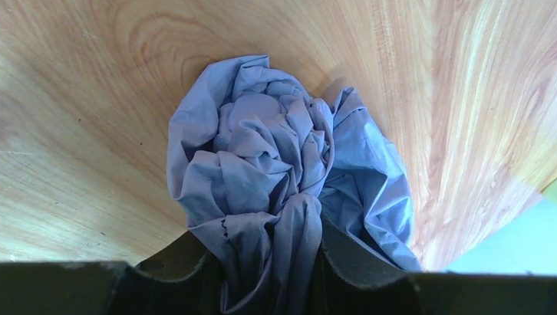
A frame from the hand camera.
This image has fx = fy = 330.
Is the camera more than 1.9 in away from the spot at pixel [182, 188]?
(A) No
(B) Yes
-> (B) Yes
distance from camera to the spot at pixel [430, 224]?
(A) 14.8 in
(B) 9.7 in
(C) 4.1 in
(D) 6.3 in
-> (A) 14.8 in
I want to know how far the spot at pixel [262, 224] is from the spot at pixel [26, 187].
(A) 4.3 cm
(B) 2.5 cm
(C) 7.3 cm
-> (C) 7.3 cm
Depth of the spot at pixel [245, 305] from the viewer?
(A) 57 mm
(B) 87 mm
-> (B) 87 mm
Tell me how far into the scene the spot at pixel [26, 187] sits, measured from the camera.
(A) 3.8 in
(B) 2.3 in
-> (A) 3.8 in
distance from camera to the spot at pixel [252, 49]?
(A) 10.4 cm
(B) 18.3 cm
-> (A) 10.4 cm
